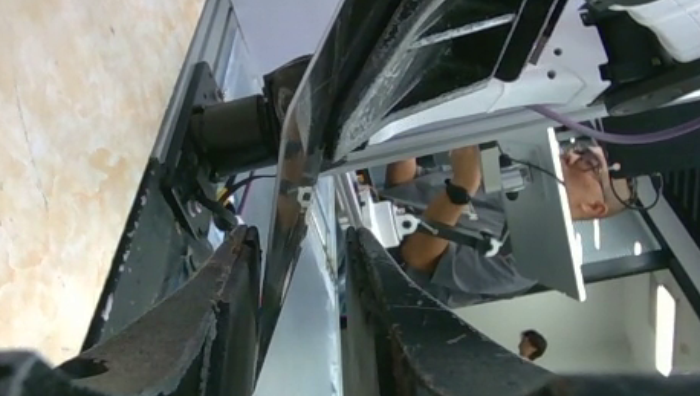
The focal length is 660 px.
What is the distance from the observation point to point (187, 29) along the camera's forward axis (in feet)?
2.03

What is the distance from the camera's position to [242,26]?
831 millimetres

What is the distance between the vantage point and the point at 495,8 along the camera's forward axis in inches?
7.93

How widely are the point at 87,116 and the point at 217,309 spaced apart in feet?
1.06

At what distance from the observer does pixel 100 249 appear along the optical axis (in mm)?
368

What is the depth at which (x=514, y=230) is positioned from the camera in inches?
49.64

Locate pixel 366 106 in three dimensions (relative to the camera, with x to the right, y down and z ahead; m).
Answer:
(0.004, -0.024, 0.169)

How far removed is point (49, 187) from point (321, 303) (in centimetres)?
68.4

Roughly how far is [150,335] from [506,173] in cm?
112.7

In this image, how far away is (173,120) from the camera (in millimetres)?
521

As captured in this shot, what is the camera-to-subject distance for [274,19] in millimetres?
828

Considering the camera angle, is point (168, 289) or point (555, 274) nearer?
point (168, 289)

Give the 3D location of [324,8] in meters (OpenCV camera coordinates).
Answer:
(-0.033, -0.239, 0.820)

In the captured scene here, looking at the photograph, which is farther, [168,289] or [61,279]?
[168,289]

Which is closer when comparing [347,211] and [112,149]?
[112,149]

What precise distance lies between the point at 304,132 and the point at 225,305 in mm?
70

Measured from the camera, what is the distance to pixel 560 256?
3.880 feet

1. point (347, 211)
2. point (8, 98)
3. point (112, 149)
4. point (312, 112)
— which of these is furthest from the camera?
point (347, 211)

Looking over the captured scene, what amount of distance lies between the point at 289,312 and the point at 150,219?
36.3 centimetres

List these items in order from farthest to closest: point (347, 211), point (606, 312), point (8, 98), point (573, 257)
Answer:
point (606, 312), point (347, 211), point (573, 257), point (8, 98)

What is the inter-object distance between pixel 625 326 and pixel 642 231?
27.64 inches

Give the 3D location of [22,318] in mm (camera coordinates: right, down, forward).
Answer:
(-145, 53, 284)

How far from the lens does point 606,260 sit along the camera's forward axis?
5050 millimetres
